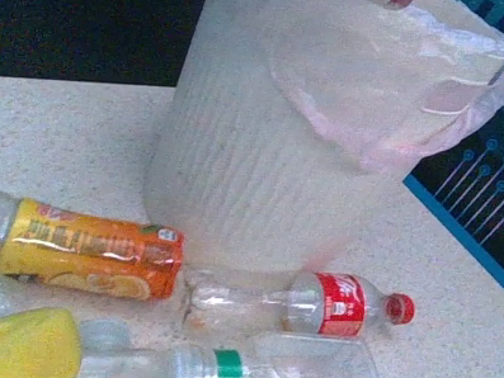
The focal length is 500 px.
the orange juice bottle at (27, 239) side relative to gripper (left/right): left
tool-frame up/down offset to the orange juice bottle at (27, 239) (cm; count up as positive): -13
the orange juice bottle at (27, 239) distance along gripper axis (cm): 21
